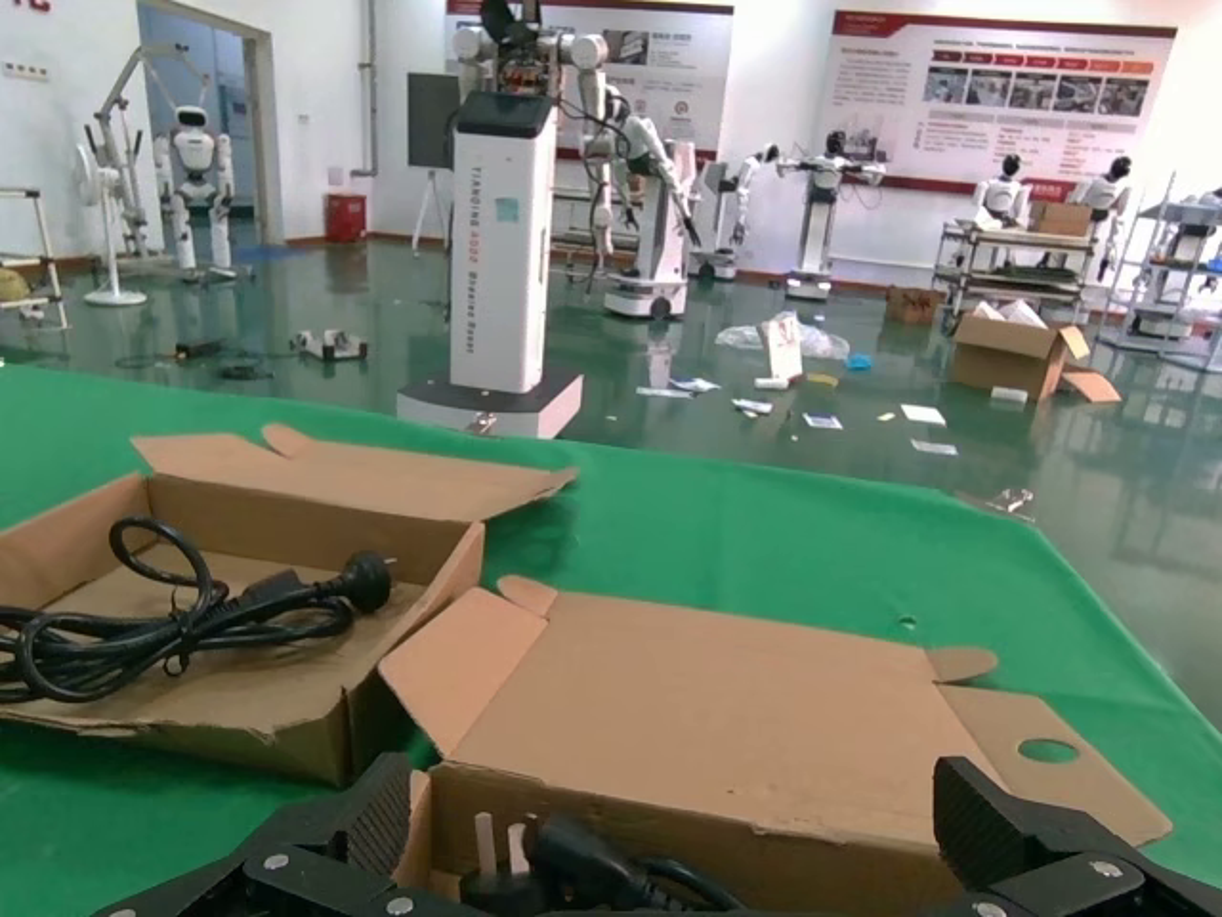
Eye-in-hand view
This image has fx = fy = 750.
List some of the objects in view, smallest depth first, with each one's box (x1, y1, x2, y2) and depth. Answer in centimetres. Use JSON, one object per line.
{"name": "brown cardboard box", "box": [0, 426, 575, 783], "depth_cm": 31.7}
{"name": "brown cardboard box", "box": [380, 577, 1170, 917], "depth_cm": 32.9}
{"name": "black power cable", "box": [0, 516, 391, 703], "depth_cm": 35.2}
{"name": "white mobile robot", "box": [397, 0, 613, 437], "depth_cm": 234.4}
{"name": "metal cart", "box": [0, 187, 69, 331], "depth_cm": 372.6}
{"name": "brown cardboard box", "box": [951, 315, 1088, 401], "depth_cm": 445.4}
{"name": "white standing fan", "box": [74, 145, 147, 306], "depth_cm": 456.2}
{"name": "clear plastic bag", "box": [716, 323, 850, 361], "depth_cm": 490.6}
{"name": "white humanoid robot", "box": [153, 105, 237, 283], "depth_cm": 501.5}
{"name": "white humanoid robot", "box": [586, 88, 699, 319], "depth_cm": 527.7}
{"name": "white humanoid robot", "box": [1067, 157, 1132, 285], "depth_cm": 551.8}
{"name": "brown cardboard box", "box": [1029, 201, 1092, 237], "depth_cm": 569.6}
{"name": "white humanoid robot", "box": [955, 155, 1031, 269], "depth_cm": 584.0}
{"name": "wall poster", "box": [819, 11, 1176, 201], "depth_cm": 606.1}
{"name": "brown cardboard box", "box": [886, 287, 947, 325], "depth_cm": 622.2}
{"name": "white humanoid robot", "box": [777, 130, 886, 300], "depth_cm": 630.8}
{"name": "wall poster", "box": [447, 0, 733, 159], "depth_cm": 642.3}
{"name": "red box", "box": [325, 193, 367, 243], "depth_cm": 674.4}
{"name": "white humanoid robot", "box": [693, 145, 779, 283], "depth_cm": 678.0}

